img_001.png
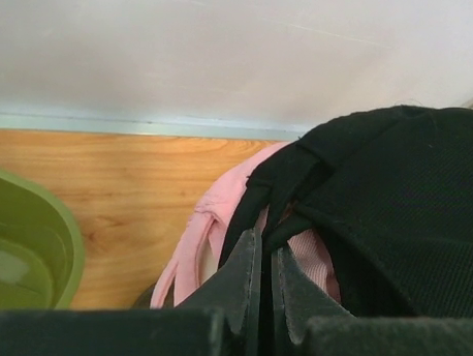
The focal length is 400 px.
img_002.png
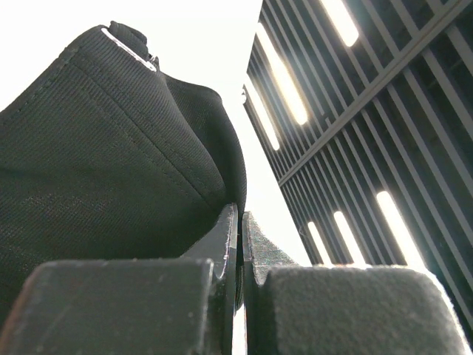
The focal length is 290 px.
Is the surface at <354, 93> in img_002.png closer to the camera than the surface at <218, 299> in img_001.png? No.
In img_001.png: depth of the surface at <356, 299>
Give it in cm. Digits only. 12.9
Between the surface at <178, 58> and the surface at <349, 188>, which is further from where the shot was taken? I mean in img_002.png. surface at <349, 188>
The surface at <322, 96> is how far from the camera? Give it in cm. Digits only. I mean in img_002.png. 247.9
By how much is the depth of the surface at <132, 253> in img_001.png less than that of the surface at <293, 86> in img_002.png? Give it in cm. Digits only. 225.0
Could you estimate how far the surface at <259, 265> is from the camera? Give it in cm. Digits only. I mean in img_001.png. 10.8
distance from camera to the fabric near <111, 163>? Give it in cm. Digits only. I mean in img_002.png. 13.6
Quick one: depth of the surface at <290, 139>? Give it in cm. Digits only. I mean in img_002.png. 317.5
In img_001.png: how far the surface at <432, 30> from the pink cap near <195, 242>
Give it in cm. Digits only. 55.4
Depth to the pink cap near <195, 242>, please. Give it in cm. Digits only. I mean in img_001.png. 17.3
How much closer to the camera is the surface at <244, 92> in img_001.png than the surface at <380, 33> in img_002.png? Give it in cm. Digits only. 104.3
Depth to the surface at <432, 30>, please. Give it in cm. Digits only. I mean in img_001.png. 57.0
